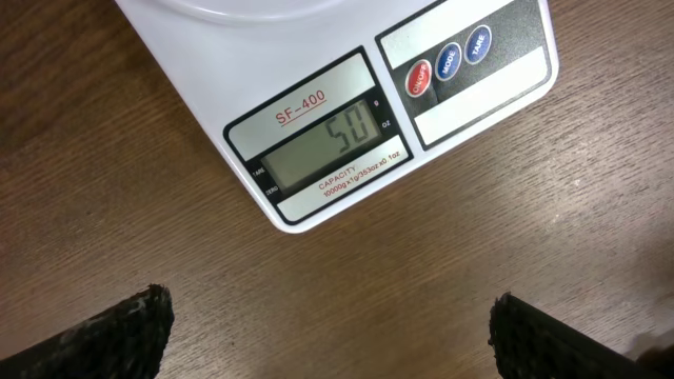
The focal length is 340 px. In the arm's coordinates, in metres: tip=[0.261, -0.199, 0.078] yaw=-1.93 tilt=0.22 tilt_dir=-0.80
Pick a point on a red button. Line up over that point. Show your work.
Red button: at (417, 82)
Spot straight below the gripper: (321, 221)
Offset right in the image: about 0.042 m
Offset up in the image: about 0.065 m
Image right, in the arm's axes = (cos(yaw), sin(yaw)) = (cos(-1.93), sin(-1.93)) = (-0.352, -0.936)
Image up, in the arm's axes = (-sin(yaw), cos(yaw)) = (0.936, -0.352)
Move = offset right * image right + offset up * image up = 0.042 * (-0.352, -0.936) + 0.065 * (0.936, -0.352) = (0.046, -0.062) m
Target = tip + move = (0.261, -0.199) + (0.046, -0.062) = (0.307, -0.261) m
Length of the move = sqrt(0.046^2 + (-0.062)^2) = 0.077 m
Lined up before the move (within 0.02 m)? 0.077 >= 0.02, so no
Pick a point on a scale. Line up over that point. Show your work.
Scale: at (335, 88)
Spot straight below the gripper: (321, 221)
Offset right in the image: about 0.006 m
Offset up in the image: about 0.062 m
Image right, in the arm's axes = (cos(yaw), sin(yaw)) = (cos(-1.93), sin(-1.93)) = (-0.352, -0.936)
Image up, in the arm's axes = (-sin(yaw), cos(yaw)) = (0.936, -0.352)
Move = offset right * image right + offset up * image up = 0.006 * (-0.352, -0.936) + 0.062 * (0.936, -0.352) = (0.056, -0.027) m
Target = tip + move = (0.261, -0.199) + (0.056, -0.027) = (0.317, -0.226) m
Length of the move = sqrt(0.056^2 + (-0.027)^2) = 0.062 m
Lined up before the move (within 0.02 m)? 0.062 >= 0.02, so no
